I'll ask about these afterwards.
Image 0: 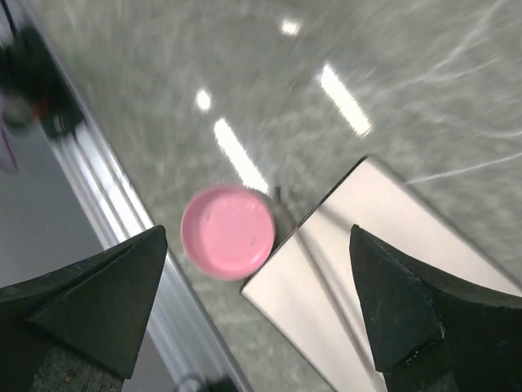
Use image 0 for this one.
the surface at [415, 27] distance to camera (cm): 34.4
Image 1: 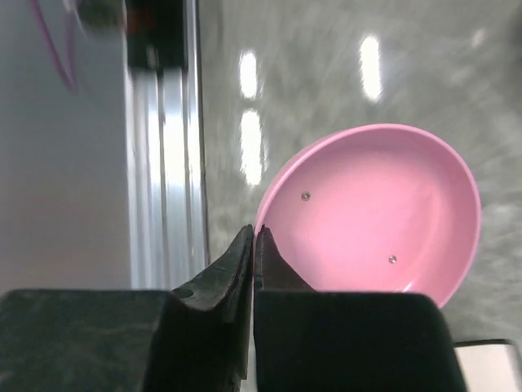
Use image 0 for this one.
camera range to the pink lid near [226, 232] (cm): 40.1
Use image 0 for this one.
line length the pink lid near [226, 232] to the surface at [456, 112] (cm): 29.0
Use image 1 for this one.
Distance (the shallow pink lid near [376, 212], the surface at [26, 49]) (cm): 46.1
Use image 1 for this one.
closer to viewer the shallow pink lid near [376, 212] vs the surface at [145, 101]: shallow pink lid near [376, 212]
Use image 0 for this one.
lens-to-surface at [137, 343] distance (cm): 11.6
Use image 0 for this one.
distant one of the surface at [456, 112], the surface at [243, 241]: surface at [243, 241]
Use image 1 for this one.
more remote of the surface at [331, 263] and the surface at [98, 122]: surface at [98, 122]
